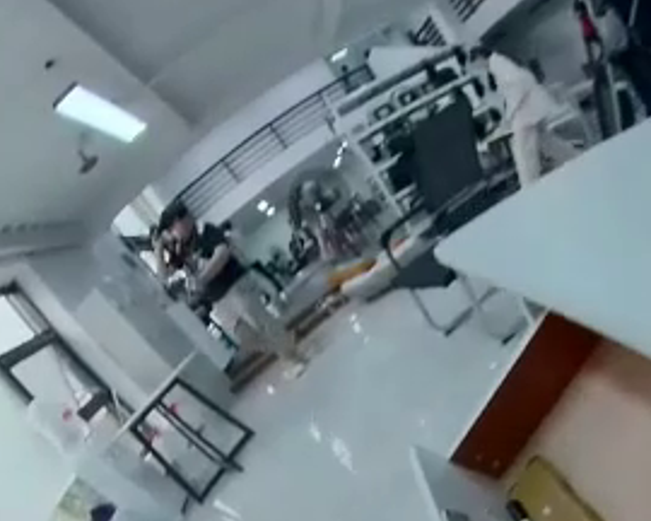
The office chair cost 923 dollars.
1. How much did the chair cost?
923 dollars
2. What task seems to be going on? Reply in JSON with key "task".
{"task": "unclear; no object is being handled up close, and people are standing in a workspace"}
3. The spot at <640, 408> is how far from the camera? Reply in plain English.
That's 0.9 ft.
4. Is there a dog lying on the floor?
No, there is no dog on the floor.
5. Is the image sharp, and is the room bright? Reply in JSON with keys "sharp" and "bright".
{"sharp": false, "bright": true}
